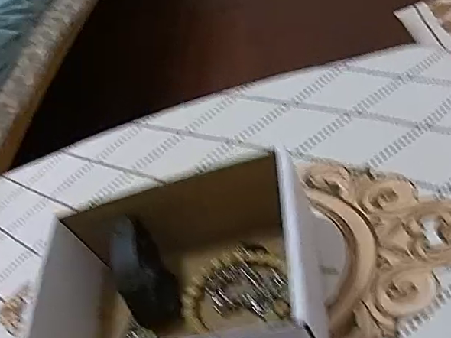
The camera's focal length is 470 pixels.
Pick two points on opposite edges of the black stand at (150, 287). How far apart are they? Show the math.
Physical size ≈ 8.2 cm
Edges: (114, 227), (175, 328)
Size in the image = √((175 - 114)² + (328 - 227)²) = 118 px
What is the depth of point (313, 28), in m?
1.33
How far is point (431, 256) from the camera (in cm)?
28.9
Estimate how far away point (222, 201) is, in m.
0.32
